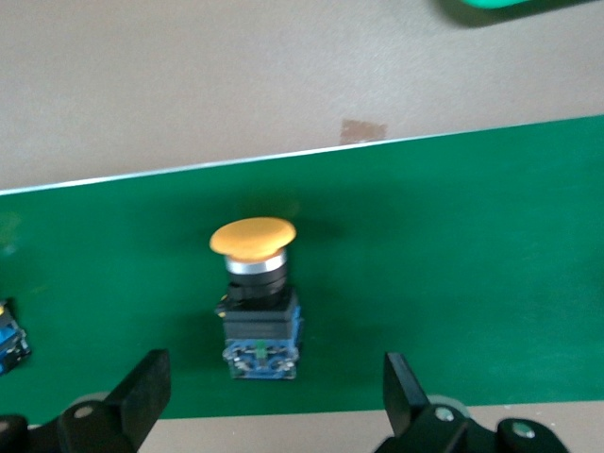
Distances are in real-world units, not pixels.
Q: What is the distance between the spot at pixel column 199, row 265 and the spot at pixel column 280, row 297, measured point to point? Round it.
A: 5 centimeters.
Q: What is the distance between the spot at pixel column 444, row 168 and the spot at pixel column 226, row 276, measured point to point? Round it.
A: 12 centimeters.
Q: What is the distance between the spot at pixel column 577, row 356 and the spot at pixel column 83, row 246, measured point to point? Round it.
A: 27 centimeters.
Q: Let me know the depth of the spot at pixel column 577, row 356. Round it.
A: 19 centimeters.
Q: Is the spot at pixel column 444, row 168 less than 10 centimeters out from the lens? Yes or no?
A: No.
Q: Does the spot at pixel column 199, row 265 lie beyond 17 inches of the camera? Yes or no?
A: No.
